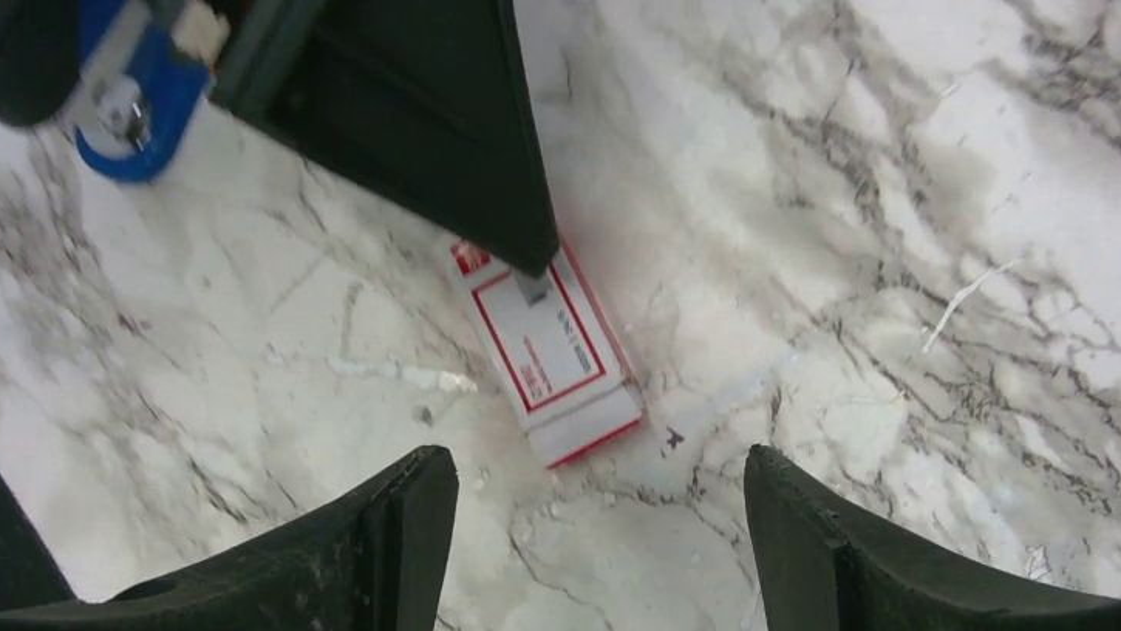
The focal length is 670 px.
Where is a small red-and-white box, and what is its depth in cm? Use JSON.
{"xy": [537, 317], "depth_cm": 20.5}
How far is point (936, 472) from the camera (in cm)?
20.4
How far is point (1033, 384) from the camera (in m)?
0.201
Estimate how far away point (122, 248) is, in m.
0.242
